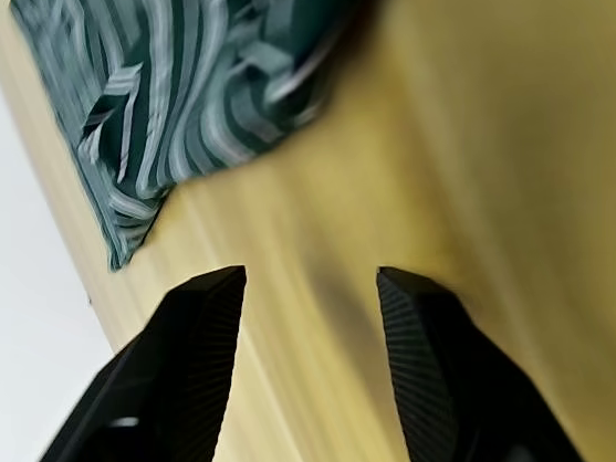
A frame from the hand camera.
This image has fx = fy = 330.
Question: Along the viewing direction, how far away is the spot at pixel x=361, y=405? No need to be exact. Tell me briefly.
Answer: Somewhere near 0.13 metres.

Question: dist the spot at pixel x=583, y=265 to the spot at pixel x=512, y=30? No need to be exact. Answer in a sentence.
Answer: It comes to 0.05 metres.

Question: Work out how far the spot at pixel x=512, y=30 is from the camera's viewpoint. No need to be exact. Answer in a sentence.
Answer: The depth is 0.07 metres.

Question: So how far away from us is the spot at pixel x=298, y=163 in this picture? No need to be exact. Tell me briefly.
Answer: About 0.12 metres from the camera.

Question: Find the depth of the spot at pixel x=305, y=142. No need to be exact. Tell me briefly.
Answer: 0.11 metres or so.

